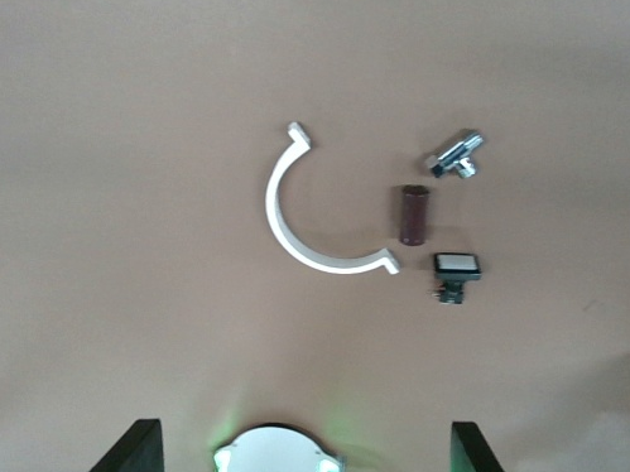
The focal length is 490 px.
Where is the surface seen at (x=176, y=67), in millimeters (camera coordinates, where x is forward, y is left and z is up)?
(505, 138, 168)

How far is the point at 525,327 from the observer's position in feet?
1.965

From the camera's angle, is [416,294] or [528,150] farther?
[416,294]

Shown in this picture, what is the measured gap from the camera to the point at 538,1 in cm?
44.5

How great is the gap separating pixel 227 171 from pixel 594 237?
0.418 metres

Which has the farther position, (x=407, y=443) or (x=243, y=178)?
(x=407, y=443)

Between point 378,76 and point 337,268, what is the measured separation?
0.211 m

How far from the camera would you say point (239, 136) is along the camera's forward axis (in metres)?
0.530

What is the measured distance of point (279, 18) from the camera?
475 mm

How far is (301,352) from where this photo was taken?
0.651m

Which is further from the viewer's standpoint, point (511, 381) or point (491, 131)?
point (511, 381)

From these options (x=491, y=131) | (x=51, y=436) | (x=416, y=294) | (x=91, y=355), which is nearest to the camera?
(x=491, y=131)

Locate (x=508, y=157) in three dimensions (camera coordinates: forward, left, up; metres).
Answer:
(0.509, -0.203, 0.082)

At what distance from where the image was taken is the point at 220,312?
633 millimetres

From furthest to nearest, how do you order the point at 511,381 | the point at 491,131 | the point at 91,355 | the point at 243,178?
the point at 91,355 → the point at 511,381 → the point at 243,178 → the point at 491,131

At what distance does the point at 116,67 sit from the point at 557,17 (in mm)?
428

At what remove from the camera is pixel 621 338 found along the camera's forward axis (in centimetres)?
59.3

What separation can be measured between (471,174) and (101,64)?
39.4cm

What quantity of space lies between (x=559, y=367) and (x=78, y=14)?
0.686 m

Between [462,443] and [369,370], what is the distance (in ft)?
1.757

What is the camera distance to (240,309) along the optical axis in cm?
62.9

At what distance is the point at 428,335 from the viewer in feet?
2.027

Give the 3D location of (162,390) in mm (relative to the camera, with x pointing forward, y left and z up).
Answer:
(706, 221, -225)
